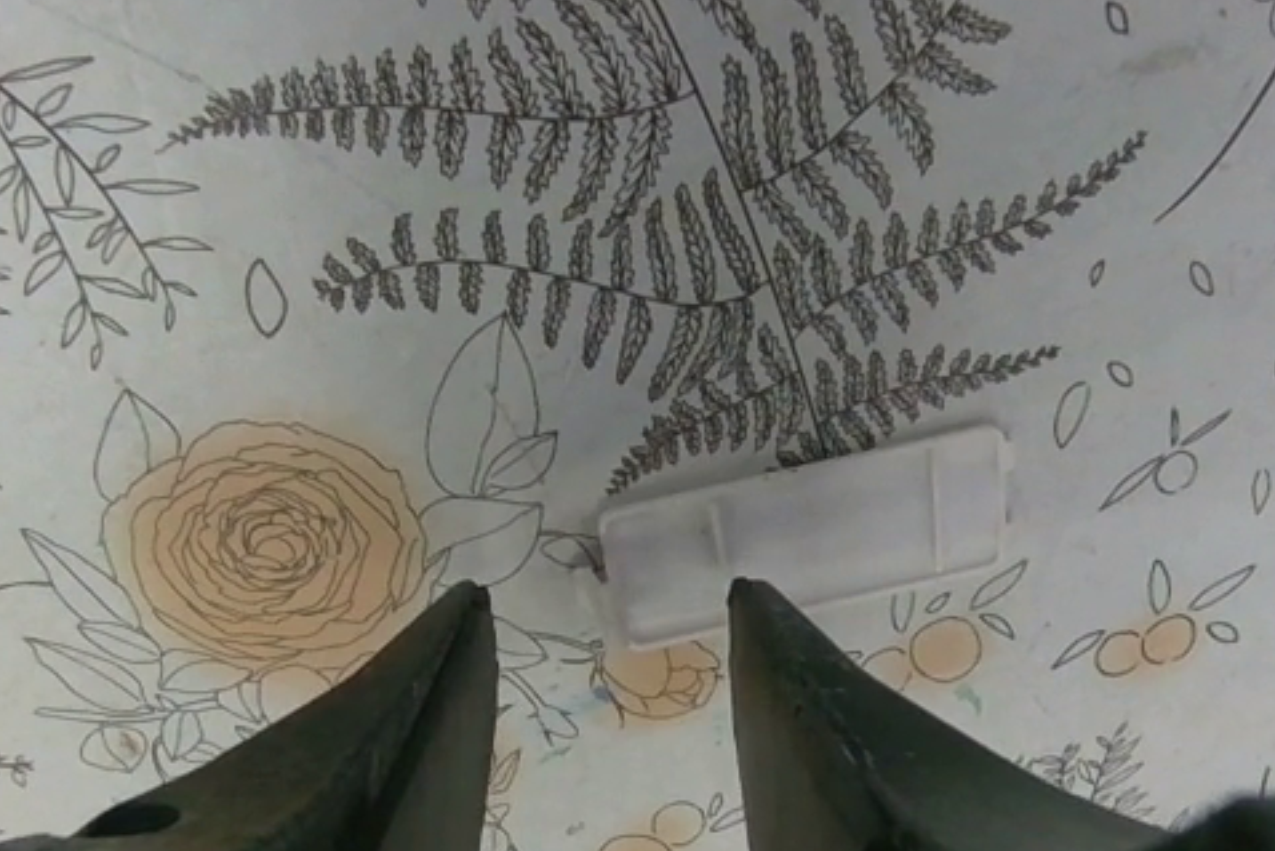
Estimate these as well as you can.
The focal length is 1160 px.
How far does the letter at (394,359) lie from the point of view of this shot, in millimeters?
Can't see any letter.

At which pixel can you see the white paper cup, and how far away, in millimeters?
No white paper cup in view.

